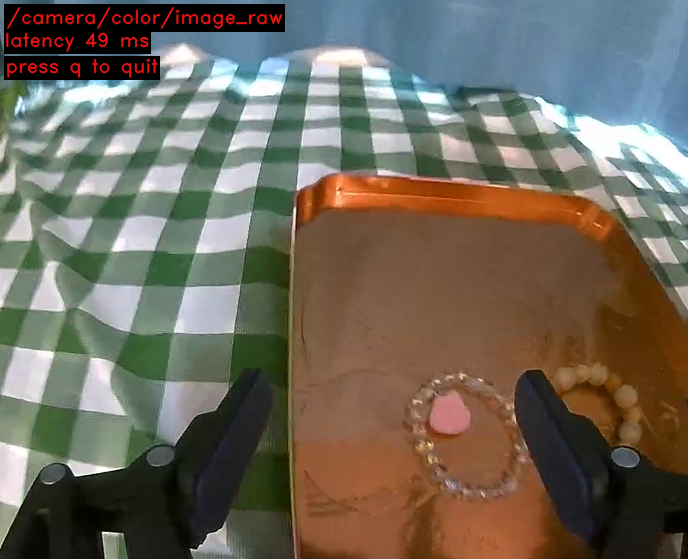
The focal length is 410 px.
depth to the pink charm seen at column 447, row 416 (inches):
6.9
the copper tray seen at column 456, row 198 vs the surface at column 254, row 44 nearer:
copper tray seen at column 456, row 198
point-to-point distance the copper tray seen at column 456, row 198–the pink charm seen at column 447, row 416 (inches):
6.4
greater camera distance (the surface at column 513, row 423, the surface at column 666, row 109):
surface at column 666, row 109
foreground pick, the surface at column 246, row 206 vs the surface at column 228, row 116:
surface at column 246, row 206
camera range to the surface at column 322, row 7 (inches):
14.7
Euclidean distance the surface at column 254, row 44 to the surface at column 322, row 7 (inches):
3.4
